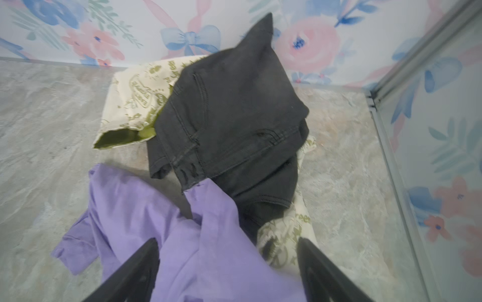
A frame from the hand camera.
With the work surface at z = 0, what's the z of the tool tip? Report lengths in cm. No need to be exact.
23 cm
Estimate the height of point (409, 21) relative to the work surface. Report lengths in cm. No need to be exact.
13 cm
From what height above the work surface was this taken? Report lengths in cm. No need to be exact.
33 cm
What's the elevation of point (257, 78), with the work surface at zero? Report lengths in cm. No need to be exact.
13 cm
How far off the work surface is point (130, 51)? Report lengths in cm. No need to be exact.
3 cm
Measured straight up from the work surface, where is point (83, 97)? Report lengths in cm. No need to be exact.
0 cm
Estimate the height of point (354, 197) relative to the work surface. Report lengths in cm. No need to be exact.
0 cm
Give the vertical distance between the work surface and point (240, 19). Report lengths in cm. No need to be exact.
12 cm
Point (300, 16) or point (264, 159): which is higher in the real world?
point (300, 16)
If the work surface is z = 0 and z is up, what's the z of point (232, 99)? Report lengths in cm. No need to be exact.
13 cm
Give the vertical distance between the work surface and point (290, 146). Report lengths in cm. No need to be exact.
10 cm
